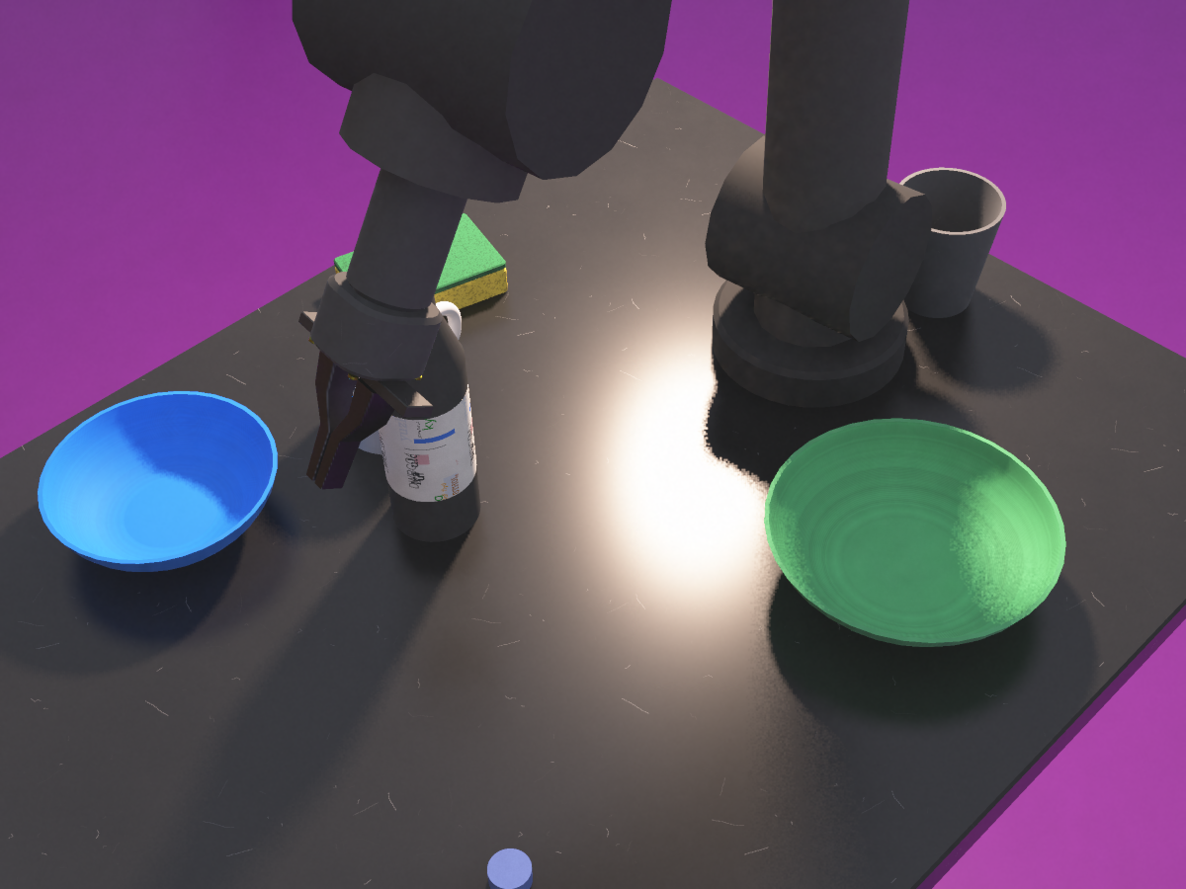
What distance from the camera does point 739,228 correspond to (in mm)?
1079

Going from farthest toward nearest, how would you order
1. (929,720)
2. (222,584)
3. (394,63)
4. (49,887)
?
(222,584)
(929,720)
(49,887)
(394,63)

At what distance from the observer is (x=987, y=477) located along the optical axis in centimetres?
104.7

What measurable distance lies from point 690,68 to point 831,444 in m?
2.124

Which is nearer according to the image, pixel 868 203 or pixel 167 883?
pixel 167 883

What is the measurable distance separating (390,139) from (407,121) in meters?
0.011

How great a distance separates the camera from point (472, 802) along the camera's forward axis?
2.992ft

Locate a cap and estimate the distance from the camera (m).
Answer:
(510, 870), 0.868 m

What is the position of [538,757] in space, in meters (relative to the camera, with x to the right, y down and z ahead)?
(-0.032, 0.185, 0.932)

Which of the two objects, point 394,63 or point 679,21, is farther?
point 679,21

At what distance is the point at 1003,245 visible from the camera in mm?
2657

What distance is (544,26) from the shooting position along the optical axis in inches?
23.81

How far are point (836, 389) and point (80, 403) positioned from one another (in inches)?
64.21

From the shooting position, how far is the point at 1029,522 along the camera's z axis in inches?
40.12

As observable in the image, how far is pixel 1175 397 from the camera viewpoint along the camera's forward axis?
1.133m

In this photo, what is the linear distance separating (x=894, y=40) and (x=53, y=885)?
0.695 meters

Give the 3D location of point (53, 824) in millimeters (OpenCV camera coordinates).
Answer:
(-310, 219, 907)

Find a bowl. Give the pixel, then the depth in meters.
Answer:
(158,481), 1.089 meters

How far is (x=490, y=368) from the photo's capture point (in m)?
1.168
